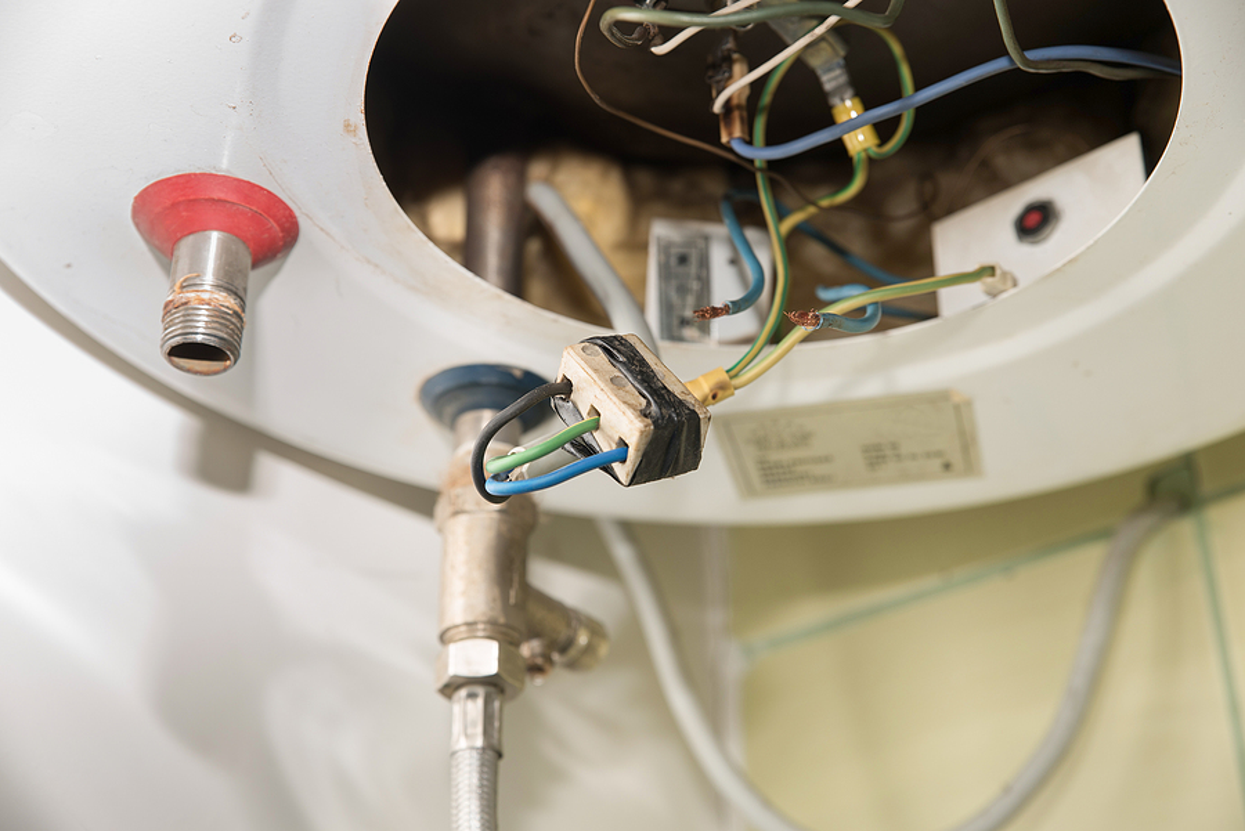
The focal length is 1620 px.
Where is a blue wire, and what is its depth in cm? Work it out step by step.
Position in the image: (951, 87)
Edges: (735, 150), (1179, 62)
Size in pixels = √((1179 − 735)² + (150 − 62)²) = 453 px
Actual size ≈ 12.2 cm
Depth = focal length × actual size / size in pixels = 1620 × 12.2 / 453 = 43.6 cm
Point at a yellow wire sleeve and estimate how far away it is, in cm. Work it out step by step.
Position in the image: (859, 304)
Edges: (732, 382), (992, 266)
Size in pixels = √((992 − 732)² + (382 − 266)²) = 285 px
Actual size ≈ 7.7 cm
Depth = focal length × actual size / size in pixels = 1620 × 7.7 / 285 = 43.8 cm
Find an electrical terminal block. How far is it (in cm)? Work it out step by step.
Position in the image: (632, 408)
Edges: (569, 346), (692, 469)
Size in pixels = √((692 − 569)² + (469 − 346)²) = 174 px
Actual size ≈ 4.1 cm
Depth = focal length × actual size / size in pixels = 1620 × 4.1 / 174 = 38.2 cm
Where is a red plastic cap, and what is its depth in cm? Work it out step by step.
Position in the image: (215, 213)
Edges: (134, 202), (298, 224)
Size in pixels = √((298 − 134)² + (224 − 202)²) = 165 px
Actual size ≈ 4.3 cm
Depth = focal length × actual size / size in pixels = 1620 × 4.3 / 165 = 42.2 cm
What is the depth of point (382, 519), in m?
0.59
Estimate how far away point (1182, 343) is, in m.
0.47
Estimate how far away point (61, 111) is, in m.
0.40
